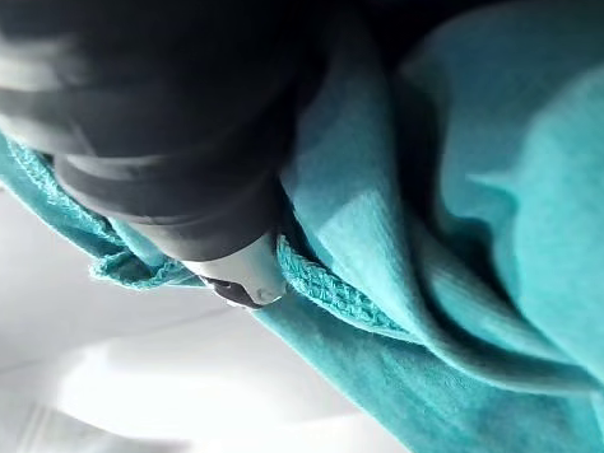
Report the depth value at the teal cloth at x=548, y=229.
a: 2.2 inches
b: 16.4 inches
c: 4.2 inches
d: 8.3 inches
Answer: a
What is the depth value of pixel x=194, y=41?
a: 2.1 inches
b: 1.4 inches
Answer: a
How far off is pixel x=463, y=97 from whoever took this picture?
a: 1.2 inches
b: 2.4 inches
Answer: b
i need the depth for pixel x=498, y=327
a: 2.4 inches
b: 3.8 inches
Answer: a
